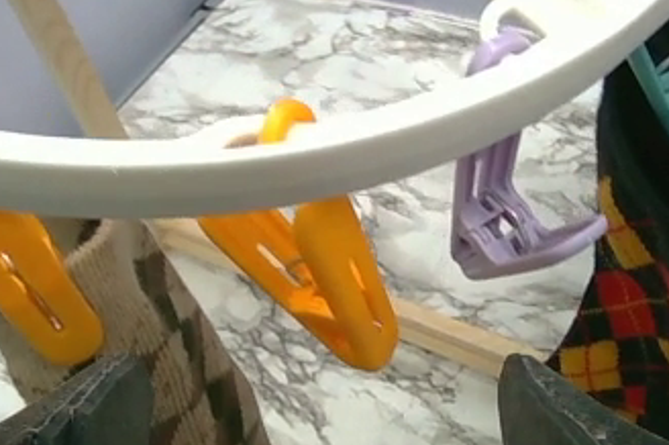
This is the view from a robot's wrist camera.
[request] If I tell someone to run a cable straight from the camera to one object, which needs more cable, the dark argyle sock near [645, 348] or the orange clip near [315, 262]?
[reply] the dark argyle sock
[request] In the camera view, does sliding the dark argyle sock near [645, 348] away from the orange clip mean moving it right or left?
[reply] right
[request] If this picture were rotated 180 degrees, would the dark argyle sock near [645, 348] end up to the left or right of the orange clip?
[reply] left
[request] Does the orange clip fail to be nearer the lens than the dark argyle sock near [645, 348]?
[reply] no
[request] If you convert top-origin pixel y to y-up coordinates using y' = height - y, which has the smaller y', the dark argyle sock near [645, 348] or the orange clip?
[reply] the dark argyle sock
[request] If you scatter-plot the objects' pixel coordinates on matplotlib's default y-up axes without inverting them, which of the dark argyle sock near [645, 348] or the orange clip is plotted lower?
[reply] the orange clip
